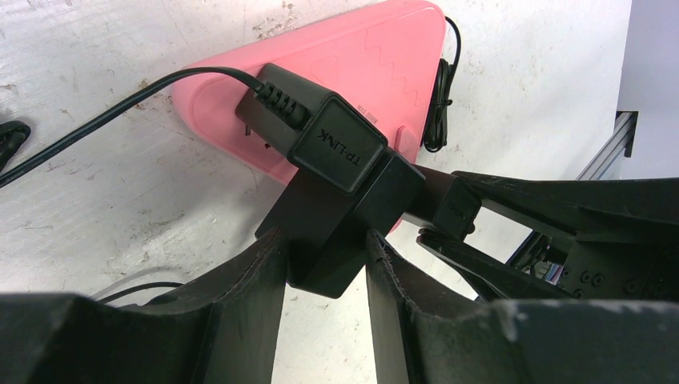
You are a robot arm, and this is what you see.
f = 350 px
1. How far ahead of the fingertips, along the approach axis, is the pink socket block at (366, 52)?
7.1 centimeters.
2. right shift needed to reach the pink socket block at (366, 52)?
Yes.
